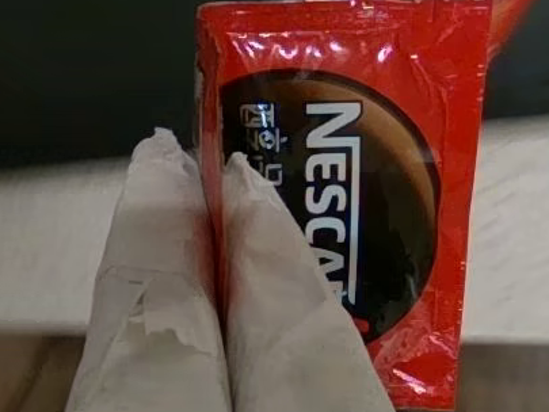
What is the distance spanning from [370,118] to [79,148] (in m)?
0.183

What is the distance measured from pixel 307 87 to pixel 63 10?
0.181 metres

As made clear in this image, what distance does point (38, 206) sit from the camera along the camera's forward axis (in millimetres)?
303

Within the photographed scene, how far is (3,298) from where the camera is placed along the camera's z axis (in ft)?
1.021

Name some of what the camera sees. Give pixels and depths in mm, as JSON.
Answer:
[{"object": "red foil sachet", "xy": [344, 182], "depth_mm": 130}]

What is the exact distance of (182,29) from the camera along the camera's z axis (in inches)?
10.95

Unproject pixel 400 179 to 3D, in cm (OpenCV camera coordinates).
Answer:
(1.7, -0.4, 13.1)

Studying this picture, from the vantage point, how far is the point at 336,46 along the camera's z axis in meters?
0.125

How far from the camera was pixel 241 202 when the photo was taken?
11.8 cm

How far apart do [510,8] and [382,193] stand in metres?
0.150

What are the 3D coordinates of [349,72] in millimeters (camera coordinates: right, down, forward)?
(10, -19, 126)

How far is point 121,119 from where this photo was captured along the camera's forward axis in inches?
11.37

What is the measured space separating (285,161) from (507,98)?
15.4 centimetres

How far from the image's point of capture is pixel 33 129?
0.294 metres

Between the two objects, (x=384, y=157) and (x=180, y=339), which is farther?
(x=384, y=157)

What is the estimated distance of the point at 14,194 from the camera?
0.997 ft
